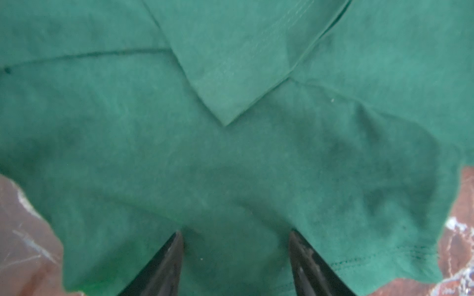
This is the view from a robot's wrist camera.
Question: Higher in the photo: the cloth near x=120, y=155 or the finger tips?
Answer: The cloth near x=120, y=155 is higher in the photo.

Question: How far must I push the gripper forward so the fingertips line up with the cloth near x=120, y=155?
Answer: I'd say 0.018 metres.

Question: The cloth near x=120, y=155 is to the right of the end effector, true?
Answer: No

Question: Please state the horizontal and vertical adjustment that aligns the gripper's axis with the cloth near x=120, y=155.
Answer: Go 0.061 metres left and 0.043 metres up.

